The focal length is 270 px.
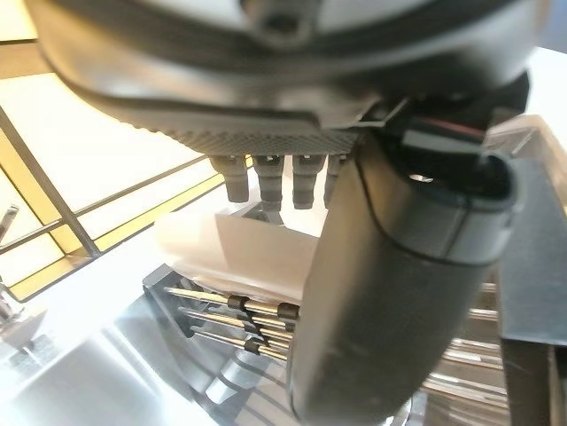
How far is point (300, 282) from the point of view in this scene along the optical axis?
12.2 centimetres

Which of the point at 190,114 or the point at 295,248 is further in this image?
the point at 295,248

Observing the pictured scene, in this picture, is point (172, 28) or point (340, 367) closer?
point (172, 28)

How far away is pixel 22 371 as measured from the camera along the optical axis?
0.239 m

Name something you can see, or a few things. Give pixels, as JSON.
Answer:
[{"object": "pale plate", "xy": [240, 253]}]

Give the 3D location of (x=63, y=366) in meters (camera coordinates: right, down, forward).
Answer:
(-0.228, 0.140, 0.263)

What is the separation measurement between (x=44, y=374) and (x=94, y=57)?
333 millimetres

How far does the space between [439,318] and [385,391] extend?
36mm

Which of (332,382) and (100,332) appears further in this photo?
(100,332)

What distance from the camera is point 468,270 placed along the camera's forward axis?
5.8cm

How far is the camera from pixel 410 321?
0.217ft

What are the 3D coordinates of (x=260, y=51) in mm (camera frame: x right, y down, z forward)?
(-6, -30, 47)

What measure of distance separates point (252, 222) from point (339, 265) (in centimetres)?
6.1

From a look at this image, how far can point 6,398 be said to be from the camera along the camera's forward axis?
22.8cm

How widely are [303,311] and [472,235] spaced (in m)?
0.062

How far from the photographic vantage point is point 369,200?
0.196 ft

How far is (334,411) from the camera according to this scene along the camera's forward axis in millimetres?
94

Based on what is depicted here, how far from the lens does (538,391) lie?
0.340 ft
